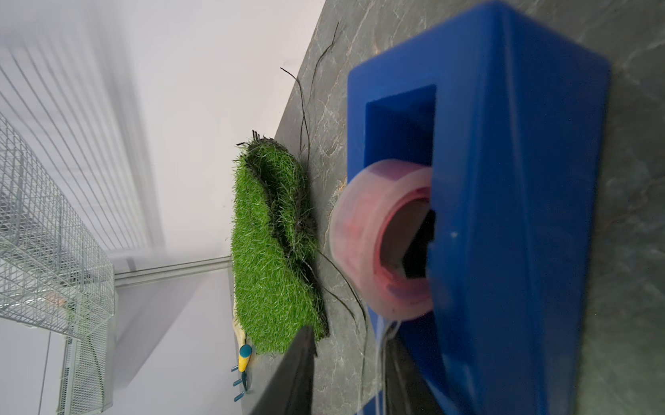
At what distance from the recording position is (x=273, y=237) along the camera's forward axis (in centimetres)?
28.0

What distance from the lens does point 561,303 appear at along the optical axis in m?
0.081

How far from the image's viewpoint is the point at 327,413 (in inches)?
11.38

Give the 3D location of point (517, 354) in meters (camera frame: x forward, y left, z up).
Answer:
(0.075, -0.052, -0.038)

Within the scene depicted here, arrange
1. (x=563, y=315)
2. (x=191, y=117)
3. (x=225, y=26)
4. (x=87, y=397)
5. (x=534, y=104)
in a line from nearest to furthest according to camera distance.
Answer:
(x=534, y=104), (x=563, y=315), (x=225, y=26), (x=191, y=117), (x=87, y=397)

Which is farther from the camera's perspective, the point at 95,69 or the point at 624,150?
the point at 95,69

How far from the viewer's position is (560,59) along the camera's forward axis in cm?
6.4

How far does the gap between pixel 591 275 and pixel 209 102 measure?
15.57 inches

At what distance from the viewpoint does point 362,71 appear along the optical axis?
0.296 feet

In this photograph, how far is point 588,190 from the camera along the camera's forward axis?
81mm

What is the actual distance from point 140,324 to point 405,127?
100.3 centimetres

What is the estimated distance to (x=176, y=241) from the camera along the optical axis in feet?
2.451

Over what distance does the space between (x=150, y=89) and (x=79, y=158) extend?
179mm

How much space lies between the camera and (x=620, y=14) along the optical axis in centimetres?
7.6

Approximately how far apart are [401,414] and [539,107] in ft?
0.252

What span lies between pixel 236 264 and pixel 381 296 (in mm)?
433

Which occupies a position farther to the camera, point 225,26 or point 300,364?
point 225,26

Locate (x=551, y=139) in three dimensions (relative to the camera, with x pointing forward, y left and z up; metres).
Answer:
(0.067, -0.058, 0.017)

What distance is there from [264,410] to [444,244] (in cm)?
5.5

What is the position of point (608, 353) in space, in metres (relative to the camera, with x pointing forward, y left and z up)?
(0.088, -0.092, -0.045)

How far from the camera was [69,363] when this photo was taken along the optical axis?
2.196ft

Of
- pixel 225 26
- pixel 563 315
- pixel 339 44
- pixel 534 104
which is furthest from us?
pixel 225 26

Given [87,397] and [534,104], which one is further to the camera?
[87,397]
